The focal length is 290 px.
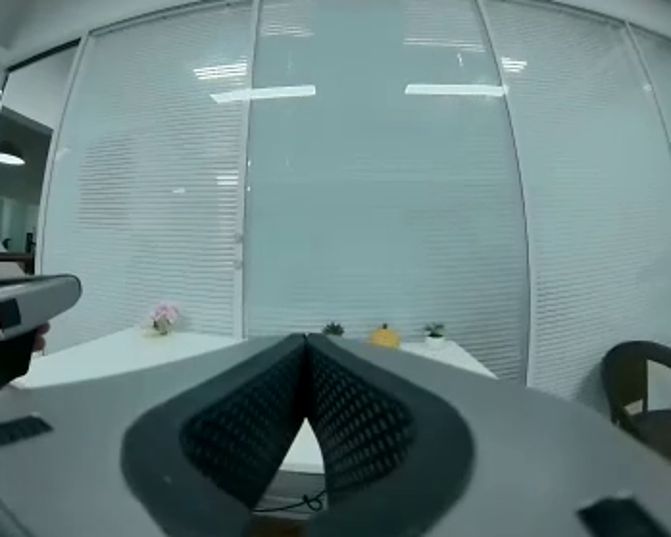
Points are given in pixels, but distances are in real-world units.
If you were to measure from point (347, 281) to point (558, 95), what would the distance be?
1249 millimetres

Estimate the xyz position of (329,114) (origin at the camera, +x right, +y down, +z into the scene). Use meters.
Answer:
(-0.016, -0.591, 1.017)

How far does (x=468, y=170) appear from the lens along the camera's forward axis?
1025 mm

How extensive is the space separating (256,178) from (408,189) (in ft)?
1.888

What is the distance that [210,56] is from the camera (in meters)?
1.008

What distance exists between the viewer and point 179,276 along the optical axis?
3.454 feet

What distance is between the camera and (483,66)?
989 mm

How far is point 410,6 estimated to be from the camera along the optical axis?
97.8 cm

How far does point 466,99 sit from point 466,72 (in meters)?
0.136

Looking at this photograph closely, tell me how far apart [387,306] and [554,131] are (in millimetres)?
1017

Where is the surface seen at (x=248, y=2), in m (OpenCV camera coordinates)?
(-0.408, -1.259, 0.987)

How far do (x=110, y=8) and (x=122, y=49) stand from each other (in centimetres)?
38.8

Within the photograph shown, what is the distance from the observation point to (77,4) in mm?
950

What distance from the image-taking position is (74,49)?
1057mm

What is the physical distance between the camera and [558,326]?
1034 millimetres

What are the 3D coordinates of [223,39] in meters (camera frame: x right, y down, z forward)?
(-0.510, -1.031, 1.002)

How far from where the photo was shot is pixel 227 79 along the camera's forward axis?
3.320 ft

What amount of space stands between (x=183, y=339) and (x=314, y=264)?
0.535m
